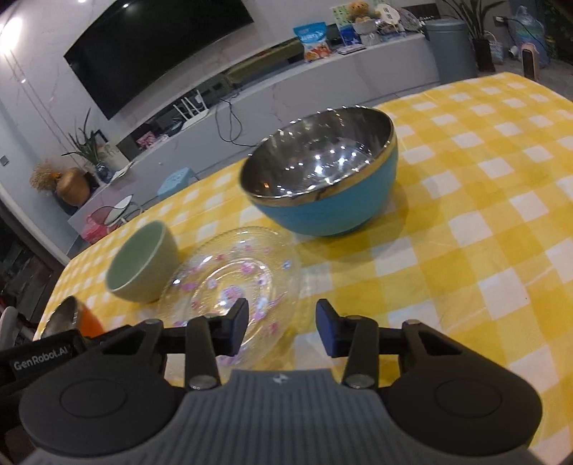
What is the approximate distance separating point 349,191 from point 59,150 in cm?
260.1

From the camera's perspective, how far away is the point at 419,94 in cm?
32.5

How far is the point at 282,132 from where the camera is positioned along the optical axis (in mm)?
233

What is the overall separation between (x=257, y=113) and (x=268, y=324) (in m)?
1.446

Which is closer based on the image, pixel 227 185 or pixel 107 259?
pixel 227 185

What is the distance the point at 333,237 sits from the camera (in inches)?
8.56

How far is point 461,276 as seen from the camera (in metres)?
0.144

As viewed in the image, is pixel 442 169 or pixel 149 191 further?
pixel 149 191

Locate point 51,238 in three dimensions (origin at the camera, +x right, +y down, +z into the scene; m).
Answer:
(-2.204, -0.023, 1.860)

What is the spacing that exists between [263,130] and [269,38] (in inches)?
23.82

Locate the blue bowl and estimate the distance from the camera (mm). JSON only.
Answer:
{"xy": [322, 175], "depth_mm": 218}

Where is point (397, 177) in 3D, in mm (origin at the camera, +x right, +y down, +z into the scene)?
(107, -59, 230)

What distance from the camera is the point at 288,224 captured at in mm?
194

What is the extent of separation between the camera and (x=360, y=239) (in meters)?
0.204

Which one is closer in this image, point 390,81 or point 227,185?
point 227,185

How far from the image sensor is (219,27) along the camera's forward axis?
113.8 cm

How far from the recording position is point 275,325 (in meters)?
0.180

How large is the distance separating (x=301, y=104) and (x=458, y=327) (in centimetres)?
147.6

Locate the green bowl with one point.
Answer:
[143,261]
